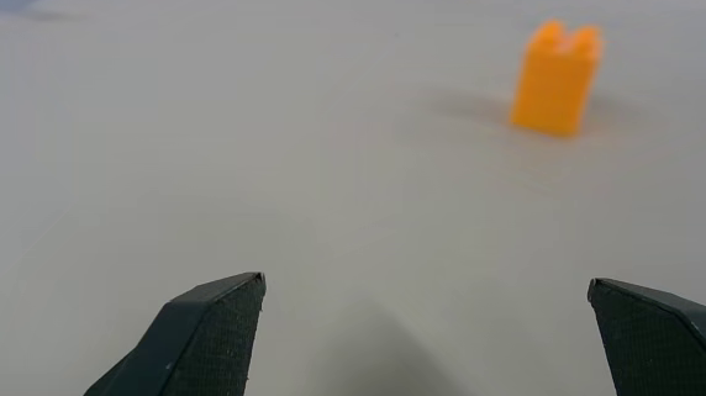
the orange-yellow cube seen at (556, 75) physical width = 3.1cm.
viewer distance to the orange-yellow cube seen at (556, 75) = 22.1cm.
